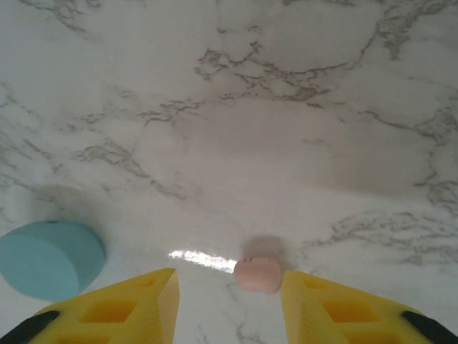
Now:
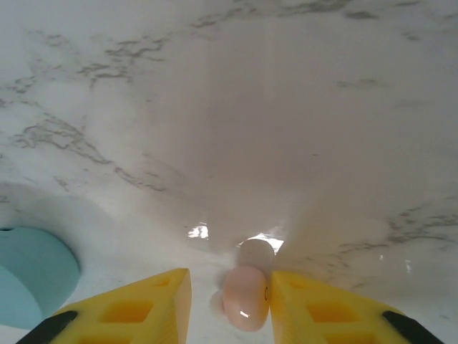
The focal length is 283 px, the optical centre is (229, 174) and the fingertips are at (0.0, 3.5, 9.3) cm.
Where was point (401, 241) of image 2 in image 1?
[339, 240]
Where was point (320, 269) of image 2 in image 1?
[288, 258]
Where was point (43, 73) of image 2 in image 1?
[111, 112]
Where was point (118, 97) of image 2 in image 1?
[163, 133]
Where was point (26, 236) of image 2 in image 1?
[66, 228]
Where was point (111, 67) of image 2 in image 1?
[162, 114]
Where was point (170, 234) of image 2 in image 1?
[185, 231]
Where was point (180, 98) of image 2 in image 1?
[206, 138]
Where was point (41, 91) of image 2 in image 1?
[107, 123]
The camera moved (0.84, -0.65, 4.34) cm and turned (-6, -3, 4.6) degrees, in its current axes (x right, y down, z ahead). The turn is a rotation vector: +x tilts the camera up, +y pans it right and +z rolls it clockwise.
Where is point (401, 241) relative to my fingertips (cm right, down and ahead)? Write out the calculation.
Match in image 1: (339, 240)
Lens distortion: small
With the camera's turn undone = (339, 240) rotated by (6, 3, -4.6) degrees = (358, 201)
Parallax in x = 358 − 401 = -43 px
Pixels from centre = 358 − 229 = 129 px
Depth = (focal length × move right − pixels from centre × move ahead) / parallax = (283 × 0.84 − 129 × 4.34) / (-43) = (237.72 − 559.86) / (-43) = -322.14 / (-43) = 7.5 cm
Right of the camera = (x − centre x) × depth / focal length = (401 − 229) × 7.5 / 283 = 4.6 cm
Down from the camera = (y − centre y) × depth / focal length = (241 − 174) × 7.5 / 283 = 1.8 cm
Offset = (right, down, depth) − fingertips = (4.6, 1.8, 7.5) − (0.0, 3.5, 9.3) = (4.6, -1.7, -1.8) cm
Is that point where the fingertips would close? no
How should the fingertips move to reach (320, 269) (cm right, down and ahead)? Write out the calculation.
Match in image 1: (288, 258)
Lens distortion: small
With the camera's turn undone = (288, 258) rotated by (6, 3, -4.6) degrees = (307, 222)
Parallax in y = 222 − 269 = -47 px
Pixels from centre = 222 − 174 = 48 px
Depth = (focal length × move down − pixels from centre × move ahead) / parallax = (283 × (-0.65) − 48 × 4.34) / (-47) = (-183.95 − 208.32) / (-47) = -392.27 / (-47) = 8.3 cm
Right of the camera = (x − centre x) × depth / focal length = (320 − 229) × 8.3 / 283 = 2.7 cm
Down from the camera = (y − centre y) × depth / focal length = (269 − 174) × 8.3 / 283 = 2.8 cm
Offset = (right, down, depth) − fingertips = (2.7, 2.8, 8.3) − (0.0, 3.5, 9.3) = (2.7, -0.7, -1.0) cm
Is that point where the fingertips would close? maybe
